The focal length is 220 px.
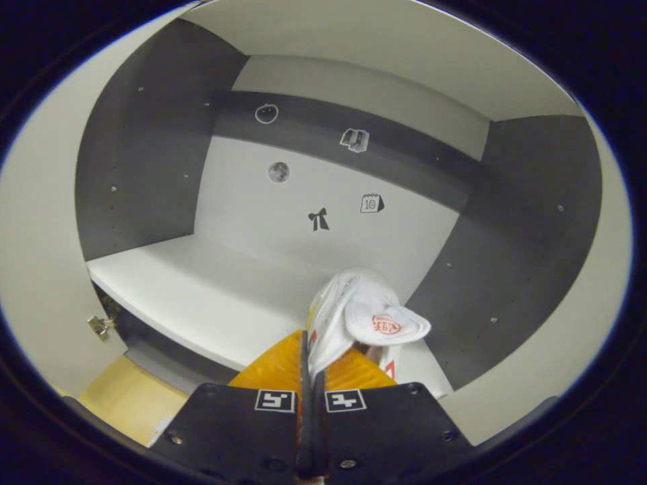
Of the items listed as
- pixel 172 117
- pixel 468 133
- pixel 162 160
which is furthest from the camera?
pixel 468 133

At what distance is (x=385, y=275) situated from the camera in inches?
15.79

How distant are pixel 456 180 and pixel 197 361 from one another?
60.1 centimetres

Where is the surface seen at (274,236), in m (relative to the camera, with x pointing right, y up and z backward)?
(-0.093, 0.013, -0.403)

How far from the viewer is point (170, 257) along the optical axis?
284 millimetres

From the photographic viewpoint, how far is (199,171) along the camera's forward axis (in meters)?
0.353

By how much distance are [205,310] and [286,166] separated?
0.287 meters

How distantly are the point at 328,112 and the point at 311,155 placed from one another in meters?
0.098

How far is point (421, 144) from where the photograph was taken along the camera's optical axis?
0.999 ft

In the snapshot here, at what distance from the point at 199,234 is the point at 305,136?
322 millimetres

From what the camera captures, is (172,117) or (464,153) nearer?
(172,117)

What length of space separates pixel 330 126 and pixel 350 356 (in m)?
0.362

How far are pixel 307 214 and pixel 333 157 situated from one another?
0.404 feet

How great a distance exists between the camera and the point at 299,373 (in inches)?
3.46

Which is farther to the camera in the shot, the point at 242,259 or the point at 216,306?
the point at 242,259

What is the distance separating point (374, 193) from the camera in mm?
350

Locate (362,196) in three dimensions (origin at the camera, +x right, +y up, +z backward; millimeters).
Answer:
(66, 89, -355)

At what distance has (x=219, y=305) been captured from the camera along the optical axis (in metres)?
0.226

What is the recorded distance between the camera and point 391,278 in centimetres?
40.2

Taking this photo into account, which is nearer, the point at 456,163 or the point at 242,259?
the point at 456,163

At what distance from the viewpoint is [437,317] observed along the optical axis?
0.933ft

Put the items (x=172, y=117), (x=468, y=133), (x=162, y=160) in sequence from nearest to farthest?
(x=172, y=117), (x=162, y=160), (x=468, y=133)

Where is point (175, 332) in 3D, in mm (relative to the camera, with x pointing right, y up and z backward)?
(-139, -97, -151)
